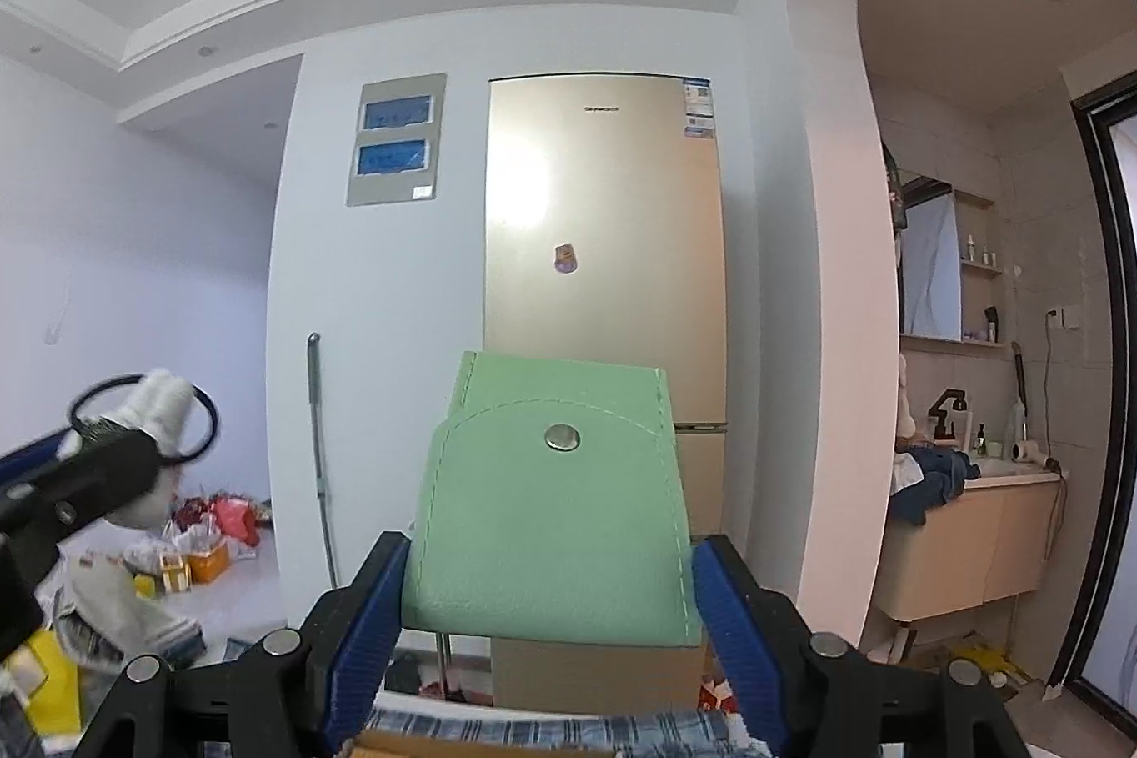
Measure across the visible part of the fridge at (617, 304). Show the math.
Physical size: about 51.8 cm
Edge pixels: (485, 304), (725, 304)
Apparent size = 725 - 485 = 240 px
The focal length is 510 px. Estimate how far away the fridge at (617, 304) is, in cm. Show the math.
Distance from the camera = focal length * physical size / apparent size = 510 * 51.8 / 240 = 110.1 cm
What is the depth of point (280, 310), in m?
1.667
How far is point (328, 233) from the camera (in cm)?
163.2
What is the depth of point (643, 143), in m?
1.028
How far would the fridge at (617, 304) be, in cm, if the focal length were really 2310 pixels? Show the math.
Distance from the camera = focal length * physical size / apparent size = 2310 * 51.8 / 240 = 498.6 cm
